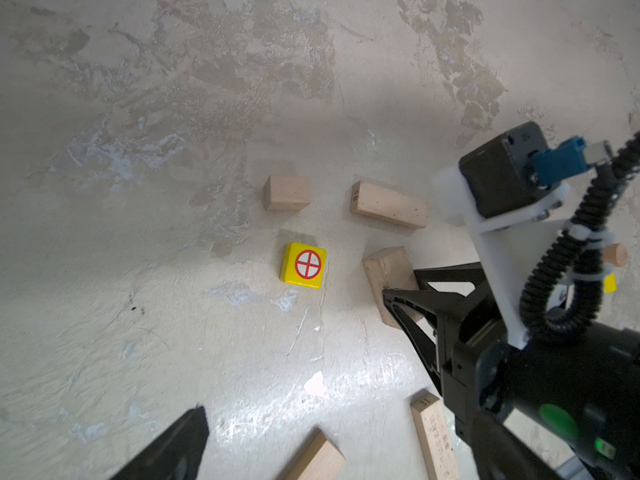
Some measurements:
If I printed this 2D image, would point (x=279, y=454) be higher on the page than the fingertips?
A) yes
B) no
B) no
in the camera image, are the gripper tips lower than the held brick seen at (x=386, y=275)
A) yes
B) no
A) yes
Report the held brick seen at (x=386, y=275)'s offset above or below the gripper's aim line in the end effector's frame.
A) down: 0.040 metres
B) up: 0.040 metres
A) down: 0.040 metres
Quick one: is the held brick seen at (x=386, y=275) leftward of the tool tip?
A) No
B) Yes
A) No
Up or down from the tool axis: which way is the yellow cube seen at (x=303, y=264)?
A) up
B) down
B) down
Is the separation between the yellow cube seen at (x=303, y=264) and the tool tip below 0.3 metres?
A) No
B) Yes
B) Yes
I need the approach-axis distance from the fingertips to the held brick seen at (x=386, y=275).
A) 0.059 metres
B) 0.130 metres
B) 0.130 metres
